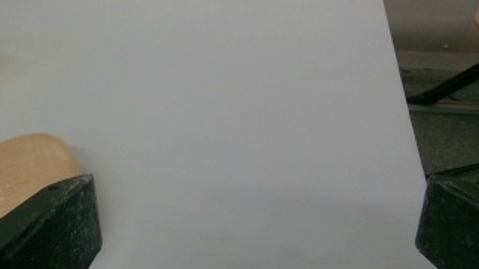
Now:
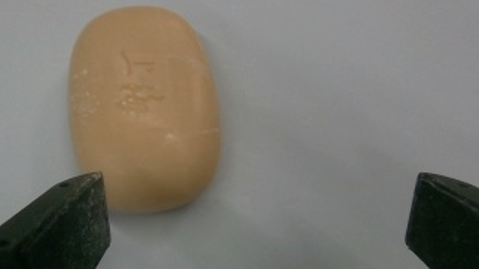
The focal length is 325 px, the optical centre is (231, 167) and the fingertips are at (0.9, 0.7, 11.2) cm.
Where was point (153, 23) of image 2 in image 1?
[22, 141]
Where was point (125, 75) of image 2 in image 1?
out of view
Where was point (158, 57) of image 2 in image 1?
[24, 158]
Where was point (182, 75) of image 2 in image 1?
[45, 163]
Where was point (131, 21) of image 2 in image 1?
[5, 145]
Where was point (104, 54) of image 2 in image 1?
out of view
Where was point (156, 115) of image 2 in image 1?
[21, 193]
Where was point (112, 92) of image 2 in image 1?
out of view
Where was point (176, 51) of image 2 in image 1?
[39, 150]
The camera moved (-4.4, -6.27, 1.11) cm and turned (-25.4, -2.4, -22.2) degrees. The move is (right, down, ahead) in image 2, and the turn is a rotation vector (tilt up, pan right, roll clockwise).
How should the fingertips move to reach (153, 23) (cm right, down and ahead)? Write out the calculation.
Match in image 1: (22, 141)
Lens distortion: small
With the camera's turn undone = (22, 141) rotated by (25.4, 2.4, 22.2) degrees = (59, -110)
Parallax in y = -110 - 23 = -133 px
Pixels from centre = -110 - 167 = -277 px
Depth = (focal length * move down - pixels from centre * move ahead) / parallax = (325 * (-6.27) - (-277) * 1.11) / (-133) = (-2037.75 - (-307.47)) / (-133) = -1730.28 / (-133) = 13.0 cm
Right of the camera = (x - centre x) * depth / focal length = (153 - 231) * 13.0 / 325 = -3.1 cm
Down from the camera = (y - centre y) * depth / focal length = (23 - 167) * 13.0 / 325 = -5.8 cm
Offset = (right, down, depth) - fingertips = (-3.1, -5.8, 13.0) - (0.9, 0.7, 11.2) = (-4.0, -6.5, 1.8) cm
Is that point where the fingertips would close? no
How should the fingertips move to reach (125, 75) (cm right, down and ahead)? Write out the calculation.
Match in image 1: out of view, so can't triangulate
Depth: about 12.0 cm
Right of the camera = (x - centre x) * depth / focal length = (125 - 231) * 12.0 / 325 = -3.9 cm
Down from the camera = (y - centre y) * depth / focal length = (75 - 167) * 12.0 / 325 = -3.4 cm
Offset = (right, down, depth) - fingertips = (-3.9, -3.4, 12.0) - (0.9, 0.7, 11.2) = (-4.8, -4.1, 0.8) cm
Is that point where the fingertips would close? no
